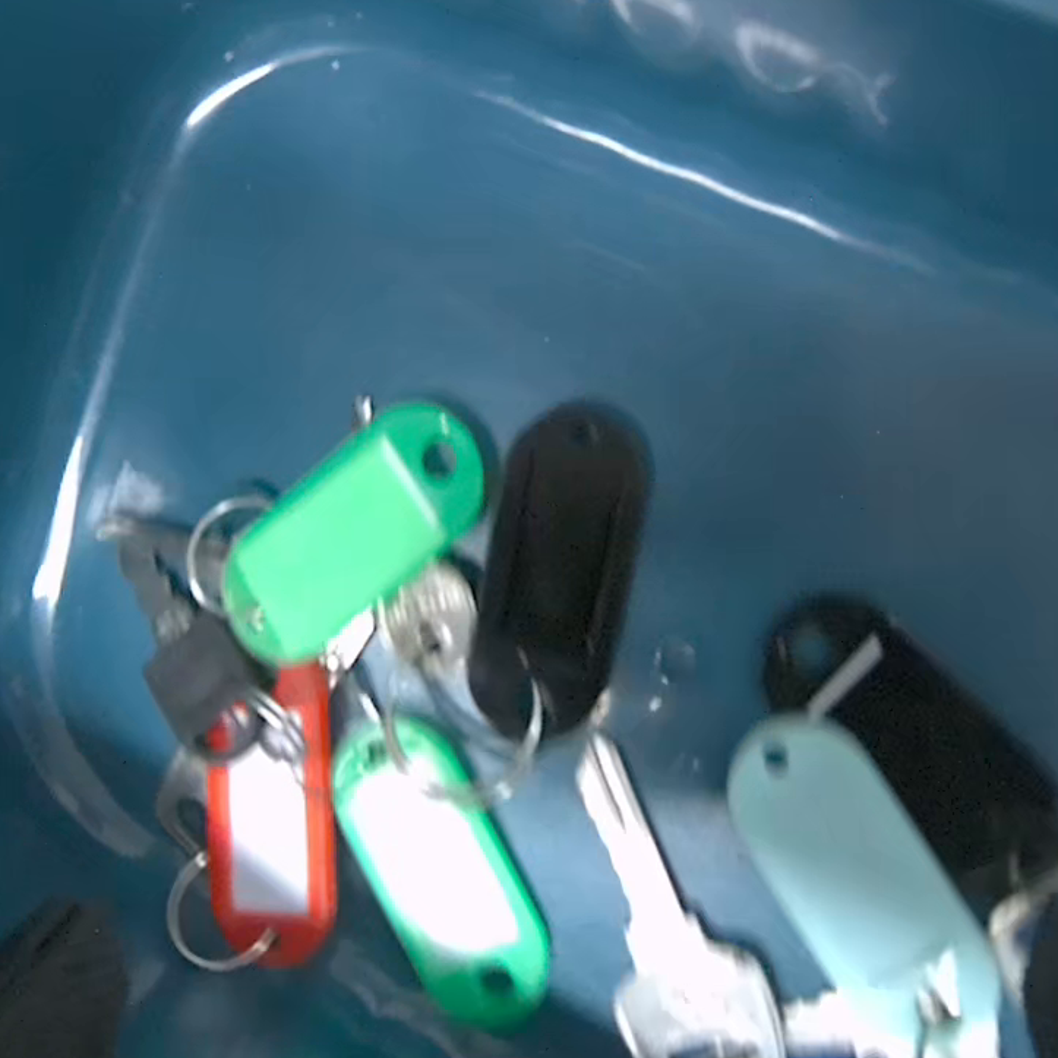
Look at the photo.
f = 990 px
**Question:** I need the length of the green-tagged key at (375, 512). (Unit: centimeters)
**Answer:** 5.2 cm, roughly.

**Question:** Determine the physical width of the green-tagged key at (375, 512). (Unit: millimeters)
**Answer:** Looks like 24 mm.

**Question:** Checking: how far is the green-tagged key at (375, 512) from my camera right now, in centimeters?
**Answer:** Depth: 16.7 cm.

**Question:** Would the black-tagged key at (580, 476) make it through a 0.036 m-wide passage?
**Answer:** Yes

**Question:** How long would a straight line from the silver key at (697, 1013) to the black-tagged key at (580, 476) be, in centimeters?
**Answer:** About 8.3 cm, straight-line.

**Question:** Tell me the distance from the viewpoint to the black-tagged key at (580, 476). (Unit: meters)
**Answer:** Depth: 0.167 m.

